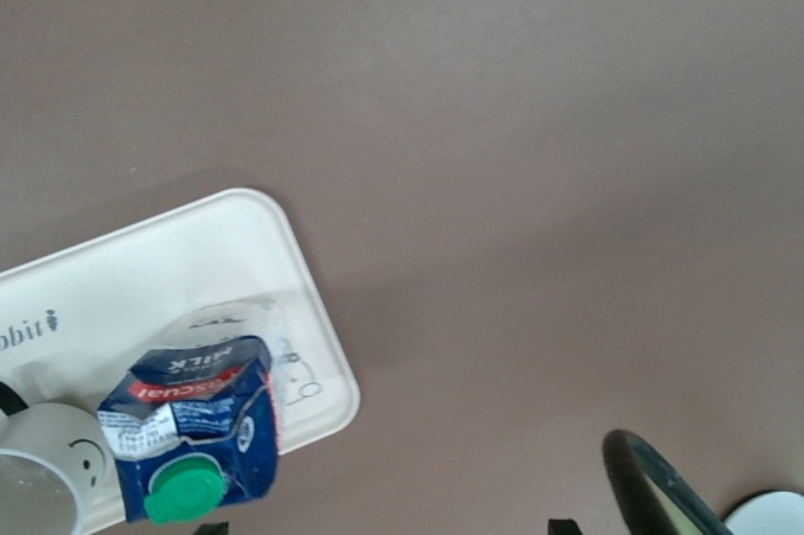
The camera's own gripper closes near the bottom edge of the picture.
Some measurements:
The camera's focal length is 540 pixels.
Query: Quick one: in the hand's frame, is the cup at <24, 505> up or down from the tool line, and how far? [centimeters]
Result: down 9.6 centimetres
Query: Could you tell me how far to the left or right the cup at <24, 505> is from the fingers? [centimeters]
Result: left 28.6 centimetres
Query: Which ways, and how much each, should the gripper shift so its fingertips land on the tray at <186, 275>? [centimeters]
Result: left 17.1 centimetres, then up 7.4 centimetres, then forward 26.5 centimetres
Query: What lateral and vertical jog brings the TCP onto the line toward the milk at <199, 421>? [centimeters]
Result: left 9.5 centimetres, then up 0.7 centimetres
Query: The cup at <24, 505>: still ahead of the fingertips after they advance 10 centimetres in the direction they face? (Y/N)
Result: Y
